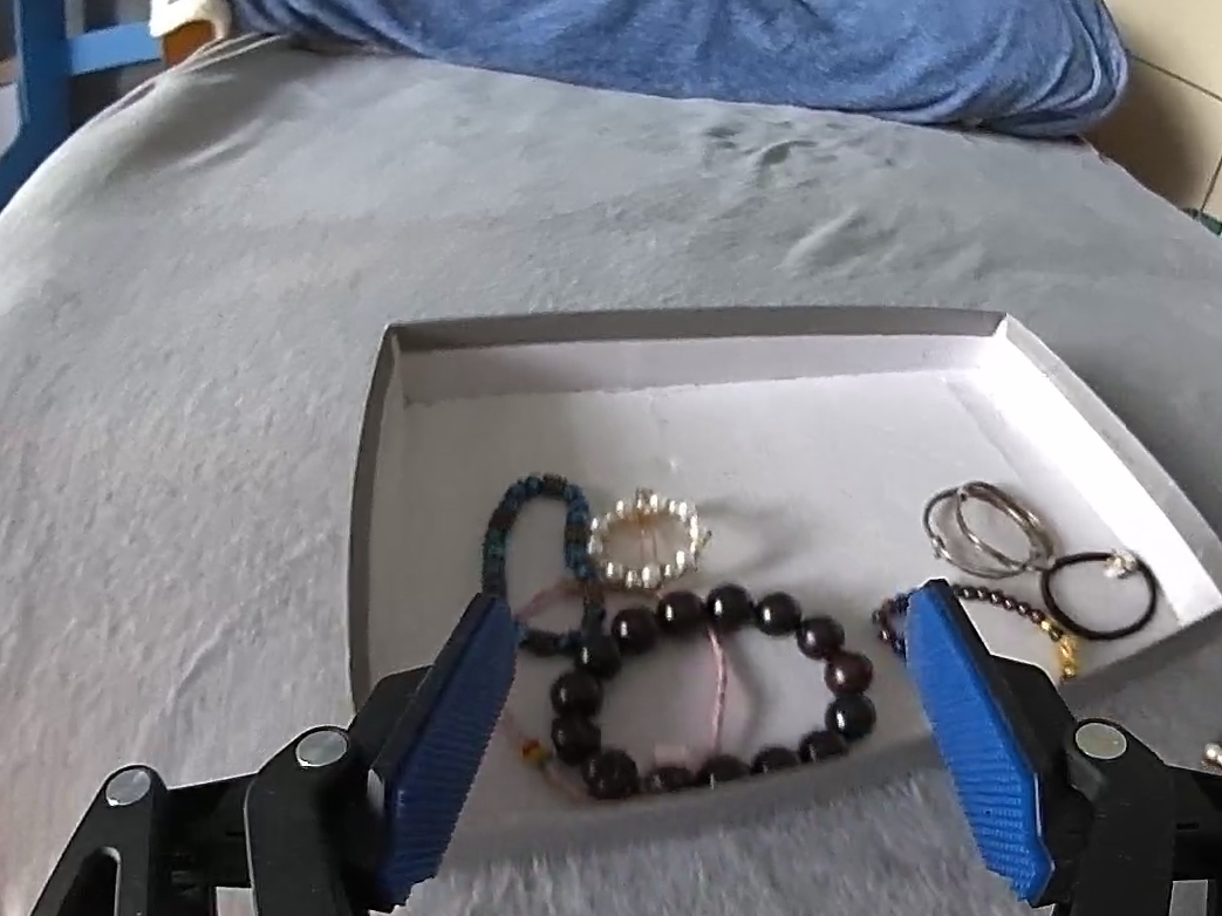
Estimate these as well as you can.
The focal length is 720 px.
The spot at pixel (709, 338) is 2.5 cm above the bed.
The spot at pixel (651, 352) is 1.9 cm above the bed.
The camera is 18.1 cm above the bed.
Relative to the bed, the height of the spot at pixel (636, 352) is 1.9 cm.
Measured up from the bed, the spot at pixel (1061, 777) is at 11.6 cm.
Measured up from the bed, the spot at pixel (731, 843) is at 0.0 cm.
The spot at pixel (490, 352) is 2.2 cm above the bed.
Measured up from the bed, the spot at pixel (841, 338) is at 2.4 cm.
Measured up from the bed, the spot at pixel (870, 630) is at 0.0 cm.
